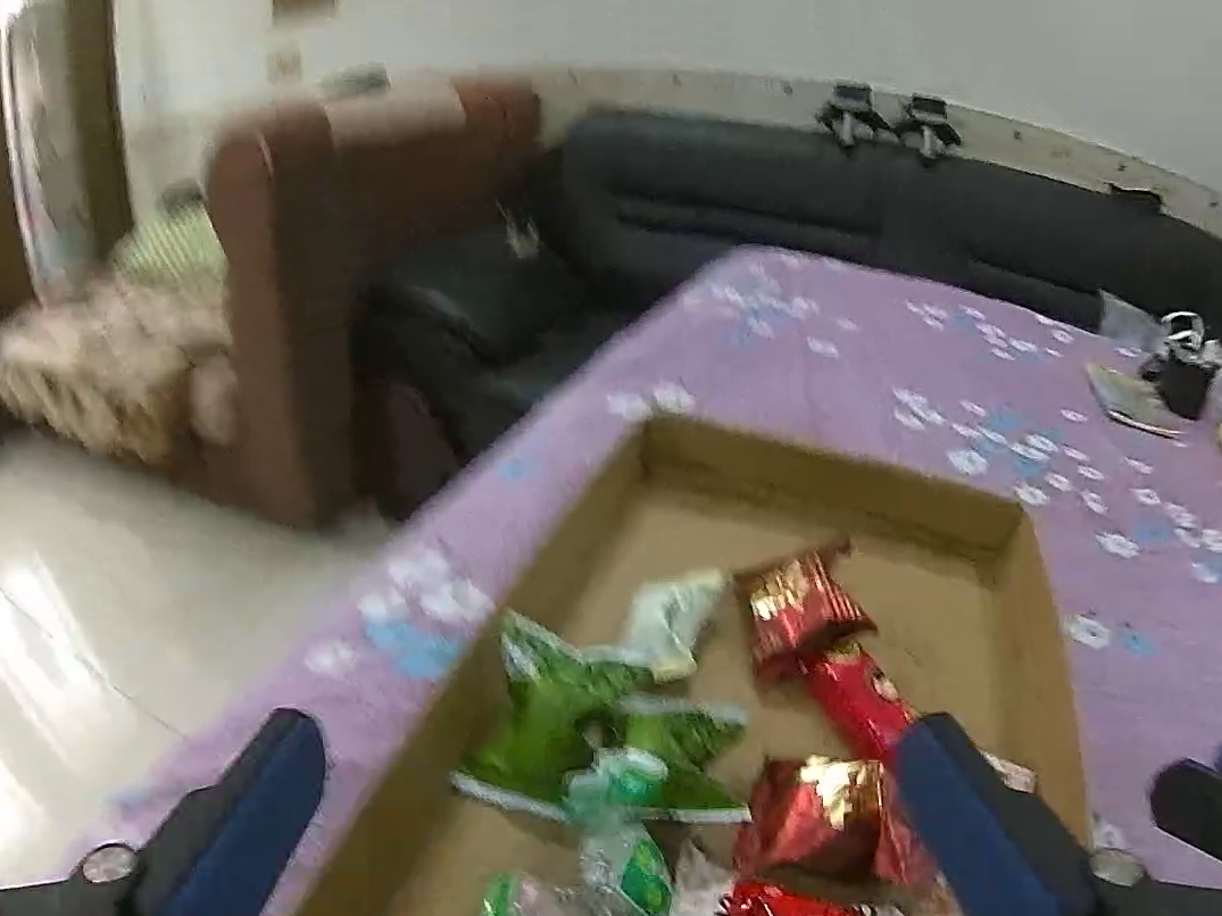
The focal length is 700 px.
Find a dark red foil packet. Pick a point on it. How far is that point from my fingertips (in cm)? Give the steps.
Where the fingertips would meet: pixel (611, 695), depth ≈ 13.1 cm
Dark red foil packet: pixel (796, 604), depth ≈ 25.1 cm
Forward = object depth - fingertip depth = 25.1 - 13.1 = 12.0 cm
Right of the fingertips ≈ 6.8 cm
Down from the fingertips ≈ -0.1 cm
Distance = √(forward² + right² + down²) = √(12.0² + 6.8² + (-0.1)²) = 13.8 cm
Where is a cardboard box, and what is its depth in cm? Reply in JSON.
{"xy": [948, 573], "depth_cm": 31.1}
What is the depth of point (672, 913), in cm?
16.3
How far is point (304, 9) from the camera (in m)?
1.720
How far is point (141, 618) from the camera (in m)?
1.252
